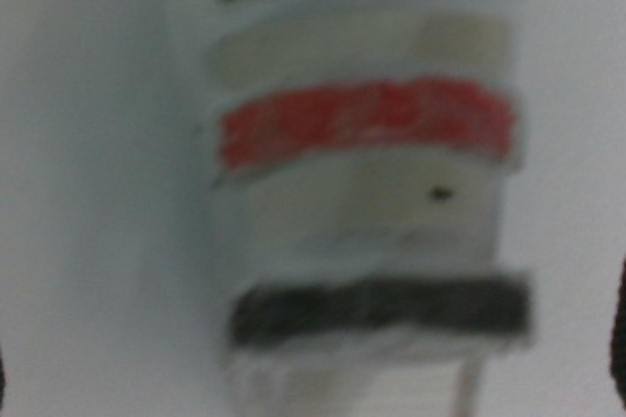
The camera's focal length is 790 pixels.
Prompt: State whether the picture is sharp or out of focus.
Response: The picture is out of focus.

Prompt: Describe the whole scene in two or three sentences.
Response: A blurry close-up shows a pale, whitish-grey form crossed by a red band and, below it, a dark band. The surroundings are plain pale grey or white, with a darker shadowy area on the left. Small parts of dark shapes, probably gripper fingers, show at the left and right edges.

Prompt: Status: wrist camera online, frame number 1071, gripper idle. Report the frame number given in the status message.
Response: The frame number is 1071.

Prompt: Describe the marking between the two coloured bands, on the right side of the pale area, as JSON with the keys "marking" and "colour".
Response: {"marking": "small spot", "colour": "dark"}

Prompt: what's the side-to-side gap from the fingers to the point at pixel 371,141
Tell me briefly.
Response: 8mm to the right.

